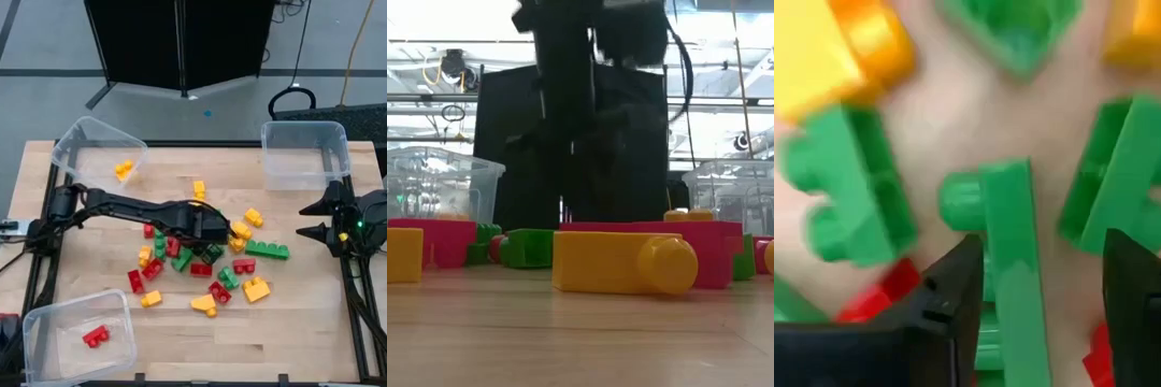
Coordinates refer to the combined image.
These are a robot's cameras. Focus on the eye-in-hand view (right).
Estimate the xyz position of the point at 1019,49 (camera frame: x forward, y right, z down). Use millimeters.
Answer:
(128, 19, -53)

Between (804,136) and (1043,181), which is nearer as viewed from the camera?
(804,136)

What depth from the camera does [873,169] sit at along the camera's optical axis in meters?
0.144

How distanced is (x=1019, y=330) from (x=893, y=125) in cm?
10.6

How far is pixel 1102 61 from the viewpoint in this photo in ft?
0.511

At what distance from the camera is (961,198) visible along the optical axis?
0.139m

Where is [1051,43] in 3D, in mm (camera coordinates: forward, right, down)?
(124, 31, -54)

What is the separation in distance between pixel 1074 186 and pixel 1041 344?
0.069 metres

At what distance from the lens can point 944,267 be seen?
0.288 feet

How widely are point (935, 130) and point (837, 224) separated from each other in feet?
0.199

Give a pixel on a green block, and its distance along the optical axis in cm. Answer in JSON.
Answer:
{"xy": [1005, 268], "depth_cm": 13.4}

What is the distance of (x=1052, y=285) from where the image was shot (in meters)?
0.168

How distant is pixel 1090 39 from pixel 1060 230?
0.088 metres

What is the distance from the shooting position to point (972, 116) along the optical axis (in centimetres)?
16.3

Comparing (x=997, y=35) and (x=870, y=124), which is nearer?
(x=997, y=35)

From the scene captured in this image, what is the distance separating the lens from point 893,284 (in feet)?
0.489

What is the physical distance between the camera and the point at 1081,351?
170 mm

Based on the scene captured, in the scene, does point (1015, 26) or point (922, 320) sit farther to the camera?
point (1015, 26)
